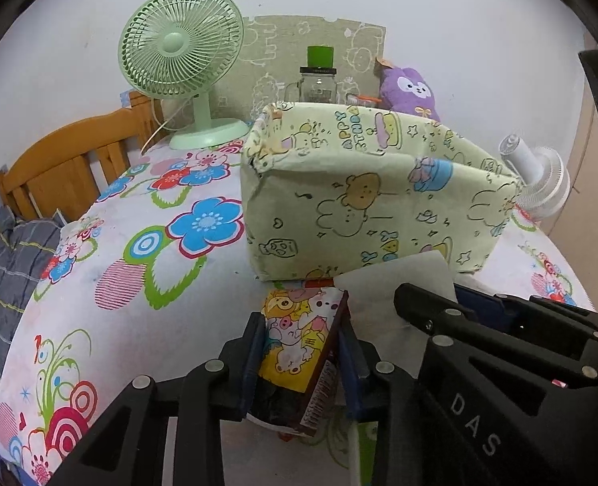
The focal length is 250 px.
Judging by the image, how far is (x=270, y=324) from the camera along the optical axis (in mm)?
116

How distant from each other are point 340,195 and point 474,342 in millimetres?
93

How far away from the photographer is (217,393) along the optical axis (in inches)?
2.52

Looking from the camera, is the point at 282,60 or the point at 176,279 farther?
the point at 282,60

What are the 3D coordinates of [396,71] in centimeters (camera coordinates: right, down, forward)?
(23.6, -42.1, 45.6)

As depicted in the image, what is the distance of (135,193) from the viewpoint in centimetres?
29.3

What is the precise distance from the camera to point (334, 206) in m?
0.131

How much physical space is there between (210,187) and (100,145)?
53.4 cm

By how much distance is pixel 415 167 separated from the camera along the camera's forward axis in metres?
0.114

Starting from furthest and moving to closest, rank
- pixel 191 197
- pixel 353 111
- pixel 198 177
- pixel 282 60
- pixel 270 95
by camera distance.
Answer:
1. pixel 270 95
2. pixel 282 60
3. pixel 198 177
4. pixel 191 197
5. pixel 353 111

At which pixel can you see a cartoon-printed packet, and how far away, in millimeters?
[298, 336], 105 millimeters

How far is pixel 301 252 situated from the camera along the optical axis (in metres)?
0.151

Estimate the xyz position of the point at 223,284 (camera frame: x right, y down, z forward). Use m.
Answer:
(-0.056, 0.031, 0.177)

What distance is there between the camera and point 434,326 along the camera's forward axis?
0.086 metres

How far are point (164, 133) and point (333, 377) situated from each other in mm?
660

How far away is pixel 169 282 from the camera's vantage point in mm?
176

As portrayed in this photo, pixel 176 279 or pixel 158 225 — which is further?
pixel 158 225

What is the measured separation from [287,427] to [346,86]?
2.152ft
